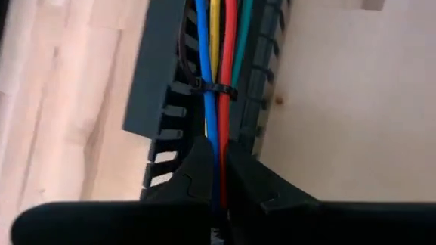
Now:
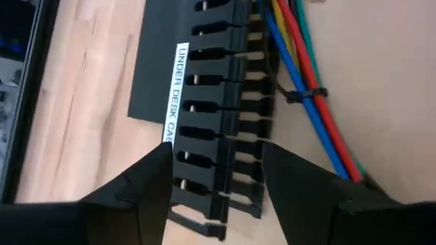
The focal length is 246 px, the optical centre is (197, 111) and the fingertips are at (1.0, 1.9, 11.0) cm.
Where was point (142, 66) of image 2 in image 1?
[142, 74]
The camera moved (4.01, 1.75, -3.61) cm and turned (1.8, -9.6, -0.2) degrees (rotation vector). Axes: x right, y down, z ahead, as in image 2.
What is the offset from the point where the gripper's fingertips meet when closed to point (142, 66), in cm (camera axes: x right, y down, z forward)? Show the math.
Same point in image 1: (142, 74)
Lens distortion: small
Corrected for the turn = (142, 74) rotated by (-1.8, 9.6, 0.2) degrees = (184, 83)
Shift in x = 184 − 142 = 42 px
Pixels from centre = 184 − 197 = -13 px
Depth = (focal length × move right − pixels from centre × move ahead) / shift = (246 × 4.01 − (-13) × (-3.61)) / 42 = (986.46 − 46.93) / 42 = 939.53 / 42 = 22.4 cm
Right of the camera = (x − centre x) × depth / focal length = (142 − 197) × 22.4 / 246 = -5.0 cm
Down from the camera = (y − centre y) × depth / focal length = (66 − 111) × 22.4 / 246 = -4.1 cm
Offset = (right, down, depth) − fingertips = (-5.0, -4.1, 22.4) − (1.0, 1.9, 11.0) = (-6.0, -6.0, 11.4) cm
Would the fingertips close on that exact spot? no
